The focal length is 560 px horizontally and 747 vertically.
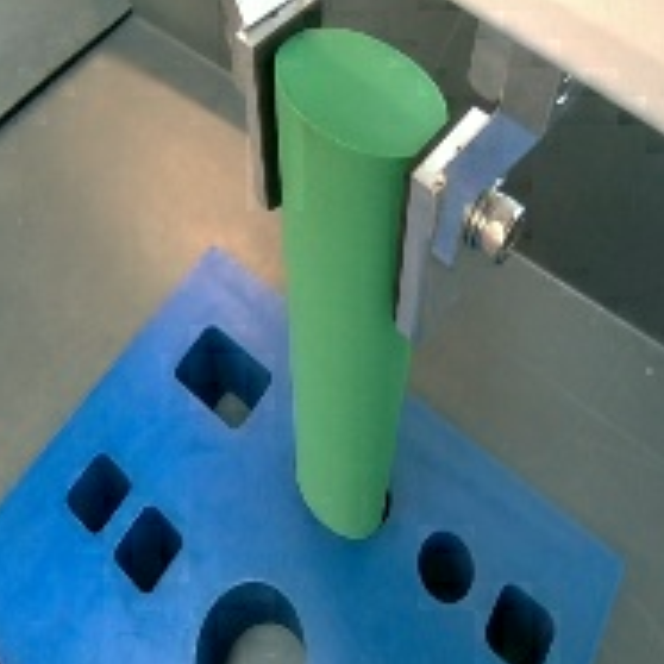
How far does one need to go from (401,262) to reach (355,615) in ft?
0.438

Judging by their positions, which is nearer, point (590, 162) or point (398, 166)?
point (398, 166)

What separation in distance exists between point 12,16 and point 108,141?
11.9 cm

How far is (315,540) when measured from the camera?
0.768ft

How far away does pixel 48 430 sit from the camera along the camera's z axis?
1.034 feet

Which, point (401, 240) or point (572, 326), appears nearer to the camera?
point (401, 240)

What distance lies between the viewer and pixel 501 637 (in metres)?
0.248

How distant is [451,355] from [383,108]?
0.753ft

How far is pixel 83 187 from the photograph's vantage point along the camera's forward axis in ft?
1.318

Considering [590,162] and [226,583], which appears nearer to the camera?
[226,583]

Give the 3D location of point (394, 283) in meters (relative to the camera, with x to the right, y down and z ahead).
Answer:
(0.015, -0.009, 0.133)

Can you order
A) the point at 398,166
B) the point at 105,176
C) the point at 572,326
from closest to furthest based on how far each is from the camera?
the point at 398,166 → the point at 572,326 → the point at 105,176

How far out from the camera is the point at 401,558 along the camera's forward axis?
0.753 ft

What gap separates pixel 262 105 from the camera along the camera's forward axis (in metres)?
0.128

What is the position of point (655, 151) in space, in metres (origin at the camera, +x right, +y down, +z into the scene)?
(0.163, -0.068, 0.284)

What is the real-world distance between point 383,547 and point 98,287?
0.769 feet

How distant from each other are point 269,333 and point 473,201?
0.186 m

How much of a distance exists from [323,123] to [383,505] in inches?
5.64

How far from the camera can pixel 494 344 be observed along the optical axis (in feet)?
1.099

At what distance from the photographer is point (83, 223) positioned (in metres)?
0.386

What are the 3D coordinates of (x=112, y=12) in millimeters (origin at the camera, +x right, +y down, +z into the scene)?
(-191, -209, 484)

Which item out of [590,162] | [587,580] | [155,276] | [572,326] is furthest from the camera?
[155,276]

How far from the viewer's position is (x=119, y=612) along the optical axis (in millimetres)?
222
